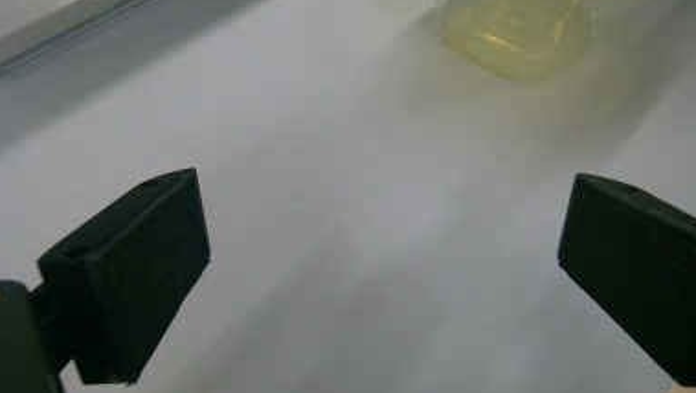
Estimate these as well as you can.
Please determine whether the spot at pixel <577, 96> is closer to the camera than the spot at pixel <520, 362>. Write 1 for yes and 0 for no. 0
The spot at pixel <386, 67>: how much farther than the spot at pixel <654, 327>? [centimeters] 10.9 centimetres
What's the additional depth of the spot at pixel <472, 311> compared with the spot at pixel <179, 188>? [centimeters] 4.3 centimetres
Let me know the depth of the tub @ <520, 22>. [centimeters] 19.1 centimetres
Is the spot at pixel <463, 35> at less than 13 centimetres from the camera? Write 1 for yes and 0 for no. 0
